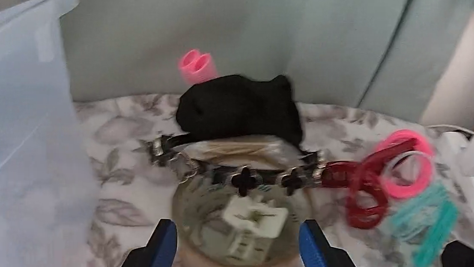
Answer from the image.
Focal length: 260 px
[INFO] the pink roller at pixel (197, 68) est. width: 2.7 cm
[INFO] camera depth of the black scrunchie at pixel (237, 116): 17.9 cm
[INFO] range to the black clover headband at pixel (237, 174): 13.5 cm
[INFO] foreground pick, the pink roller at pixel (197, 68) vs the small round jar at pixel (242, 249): The small round jar
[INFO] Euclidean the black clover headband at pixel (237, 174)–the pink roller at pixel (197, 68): 10.3 cm
